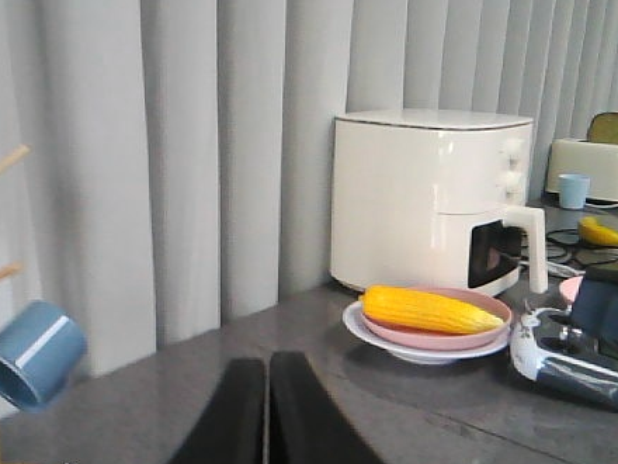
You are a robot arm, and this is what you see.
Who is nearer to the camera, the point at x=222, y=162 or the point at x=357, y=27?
point at x=222, y=162

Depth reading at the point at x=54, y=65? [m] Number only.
0.704

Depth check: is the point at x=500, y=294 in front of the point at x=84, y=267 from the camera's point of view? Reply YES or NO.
NO.

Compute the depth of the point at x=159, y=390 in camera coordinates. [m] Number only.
0.787

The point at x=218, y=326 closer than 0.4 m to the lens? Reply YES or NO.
NO.

